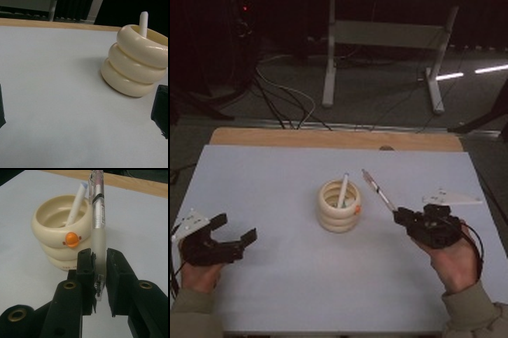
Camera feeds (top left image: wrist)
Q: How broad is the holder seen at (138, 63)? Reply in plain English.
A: roughly 0.132 m
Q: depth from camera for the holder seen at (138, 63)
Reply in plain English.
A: 0.234 m from the camera.
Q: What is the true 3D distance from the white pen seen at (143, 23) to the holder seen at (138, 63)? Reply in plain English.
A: Around 0.081 m, point to point.
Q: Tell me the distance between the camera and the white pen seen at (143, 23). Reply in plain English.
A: Its depth is about 0.261 m.
